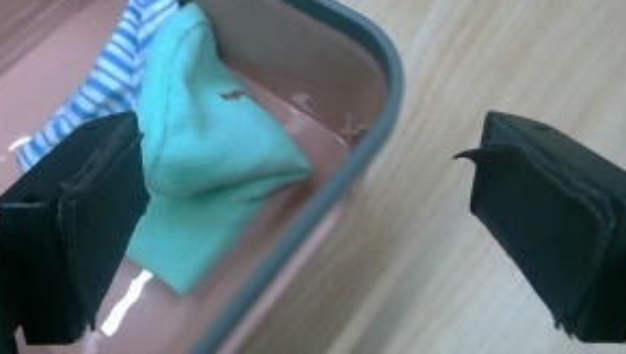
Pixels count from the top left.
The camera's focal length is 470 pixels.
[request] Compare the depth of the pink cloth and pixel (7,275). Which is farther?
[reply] I can't see the pink cloth here.
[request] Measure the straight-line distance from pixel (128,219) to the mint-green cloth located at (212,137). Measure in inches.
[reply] 4.7 inches.
